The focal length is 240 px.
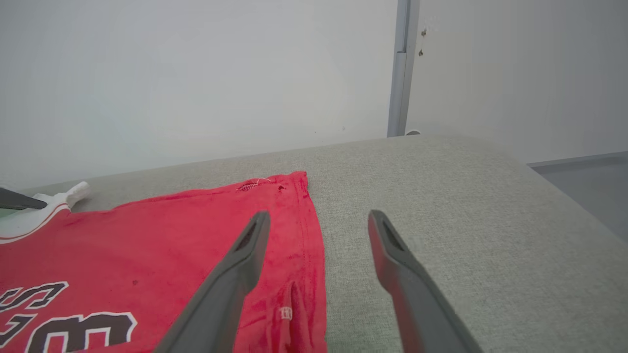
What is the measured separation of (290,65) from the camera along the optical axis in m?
0.476

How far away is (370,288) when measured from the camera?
0.586ft

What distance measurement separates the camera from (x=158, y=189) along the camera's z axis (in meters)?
0.315

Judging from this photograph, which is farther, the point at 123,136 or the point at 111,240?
the point at 123,136

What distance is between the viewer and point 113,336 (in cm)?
16.1

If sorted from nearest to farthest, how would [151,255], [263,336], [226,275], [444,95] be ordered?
[226,275]
[263,336]
[151,255]
[444,95]

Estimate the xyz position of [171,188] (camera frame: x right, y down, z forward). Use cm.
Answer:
(-18.6, 1.7, 31.5)

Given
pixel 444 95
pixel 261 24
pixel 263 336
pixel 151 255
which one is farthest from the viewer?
pixel 444 95

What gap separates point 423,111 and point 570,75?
0.390 m

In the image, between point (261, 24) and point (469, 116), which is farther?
point (469, 116)

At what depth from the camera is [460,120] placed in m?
0.602

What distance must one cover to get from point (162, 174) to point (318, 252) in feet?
0.930

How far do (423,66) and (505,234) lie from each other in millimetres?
425

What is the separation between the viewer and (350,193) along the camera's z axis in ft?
0.874

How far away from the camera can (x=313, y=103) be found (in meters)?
0.527

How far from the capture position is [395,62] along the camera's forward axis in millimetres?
500

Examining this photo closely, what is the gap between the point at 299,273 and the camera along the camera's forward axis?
18.7 centimetres

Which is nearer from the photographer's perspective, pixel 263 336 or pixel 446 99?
pixel 263 336

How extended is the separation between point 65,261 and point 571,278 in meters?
0.436

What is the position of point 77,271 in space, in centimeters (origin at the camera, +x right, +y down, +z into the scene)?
(-21.5, 8.8, 20.9)

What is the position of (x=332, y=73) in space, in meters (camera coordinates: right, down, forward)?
(0.039, -0.211, 0.496)

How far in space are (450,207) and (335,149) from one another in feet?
0.566

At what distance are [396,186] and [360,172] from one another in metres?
0.048
